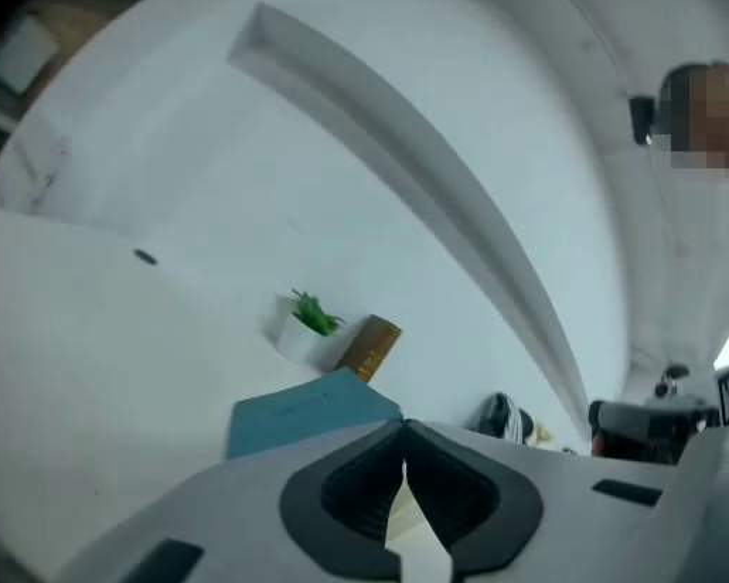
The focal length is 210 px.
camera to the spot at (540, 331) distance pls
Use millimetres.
about 924 millimetres
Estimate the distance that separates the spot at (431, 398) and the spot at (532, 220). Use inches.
about 31.2 inches
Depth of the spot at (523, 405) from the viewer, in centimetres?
about 95.3 centimetres
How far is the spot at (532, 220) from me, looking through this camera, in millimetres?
about 639 millimetres
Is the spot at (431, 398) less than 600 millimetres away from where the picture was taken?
nope
